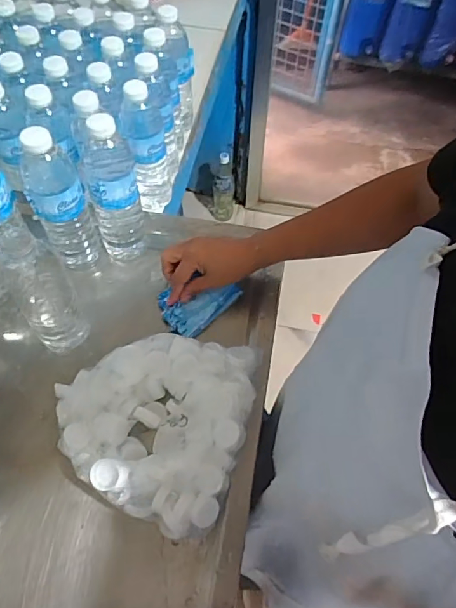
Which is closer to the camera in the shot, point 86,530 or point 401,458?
point 401,458

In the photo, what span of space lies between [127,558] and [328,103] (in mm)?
2204

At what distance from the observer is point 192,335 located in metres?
0.596

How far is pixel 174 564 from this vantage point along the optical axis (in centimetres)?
47.0

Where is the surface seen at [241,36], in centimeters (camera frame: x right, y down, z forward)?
(3.9, -75.7, 127.6)

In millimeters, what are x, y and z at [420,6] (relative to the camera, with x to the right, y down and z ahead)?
(813, -1258, 1904)

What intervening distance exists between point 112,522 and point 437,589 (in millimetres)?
353

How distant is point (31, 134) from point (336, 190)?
5.474ft

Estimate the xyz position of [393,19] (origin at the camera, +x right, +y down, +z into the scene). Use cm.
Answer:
(72.3, -124.2, 197.2)

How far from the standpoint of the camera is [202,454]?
0.485 meters

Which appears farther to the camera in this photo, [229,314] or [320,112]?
[320,112]

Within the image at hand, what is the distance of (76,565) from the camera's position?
1.548 ft

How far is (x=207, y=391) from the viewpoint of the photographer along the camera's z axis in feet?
1.691

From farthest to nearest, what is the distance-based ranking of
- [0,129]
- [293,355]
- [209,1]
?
[293,355]
[209,1]
[0,129]

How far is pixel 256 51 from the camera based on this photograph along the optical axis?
1.385 metres

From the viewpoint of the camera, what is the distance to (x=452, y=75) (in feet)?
6.886

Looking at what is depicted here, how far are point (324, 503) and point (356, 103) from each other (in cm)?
225.4

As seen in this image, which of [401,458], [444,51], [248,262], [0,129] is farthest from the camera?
[444,51]

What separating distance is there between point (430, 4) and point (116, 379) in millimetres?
2167

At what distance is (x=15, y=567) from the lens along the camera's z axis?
46.8cm

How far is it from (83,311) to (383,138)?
199.2 centimetres

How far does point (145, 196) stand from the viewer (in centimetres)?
73.0

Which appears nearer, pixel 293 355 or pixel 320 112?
pixel 293 355
